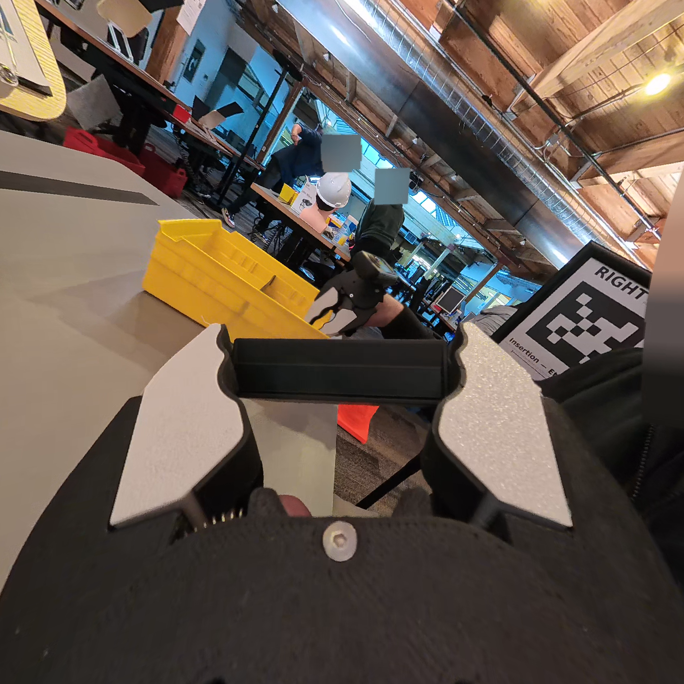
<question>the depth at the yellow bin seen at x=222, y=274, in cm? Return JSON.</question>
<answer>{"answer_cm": 38.6}</answer>
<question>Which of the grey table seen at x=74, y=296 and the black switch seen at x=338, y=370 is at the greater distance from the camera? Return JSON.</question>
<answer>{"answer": "grey table"}</answer>
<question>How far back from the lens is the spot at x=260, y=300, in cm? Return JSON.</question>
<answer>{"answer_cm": 39.4}</answer>
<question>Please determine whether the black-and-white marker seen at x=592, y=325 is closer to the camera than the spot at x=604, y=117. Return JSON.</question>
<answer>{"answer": true}</answer>
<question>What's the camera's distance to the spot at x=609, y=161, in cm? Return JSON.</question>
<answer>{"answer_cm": 323.1}</answer>
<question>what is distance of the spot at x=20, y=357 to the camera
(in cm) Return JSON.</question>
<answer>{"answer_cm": 24.1}</answer>
